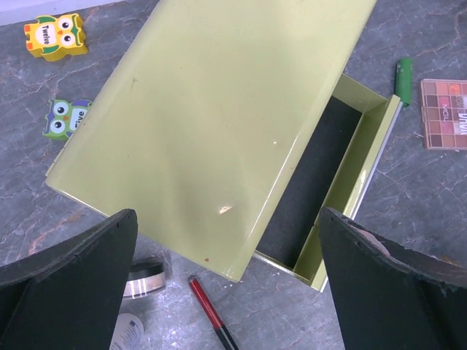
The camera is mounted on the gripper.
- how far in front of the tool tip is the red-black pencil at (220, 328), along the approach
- Close to 1.6 cm.
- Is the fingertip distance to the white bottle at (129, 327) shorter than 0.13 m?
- No.
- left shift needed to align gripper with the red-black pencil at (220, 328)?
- Yes.
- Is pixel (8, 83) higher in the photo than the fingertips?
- Yes.
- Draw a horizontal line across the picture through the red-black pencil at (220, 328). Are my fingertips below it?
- No.
